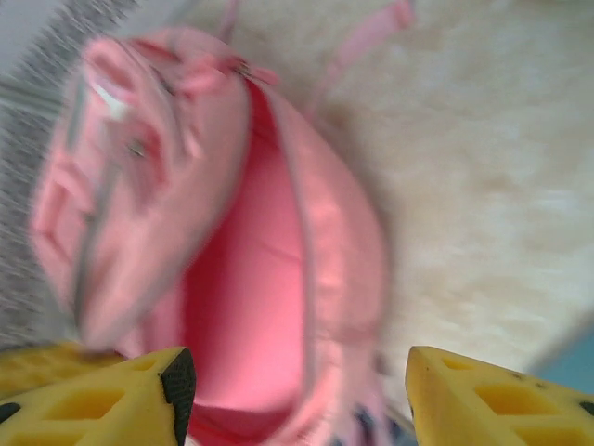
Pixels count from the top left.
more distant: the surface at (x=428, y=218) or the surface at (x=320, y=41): surface at (x=320, y=41)
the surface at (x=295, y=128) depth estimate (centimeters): 26.4
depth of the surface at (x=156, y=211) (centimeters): 19.1
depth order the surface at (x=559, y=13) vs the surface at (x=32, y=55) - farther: surface at (x=32, y=55)
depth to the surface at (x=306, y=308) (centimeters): 25.1
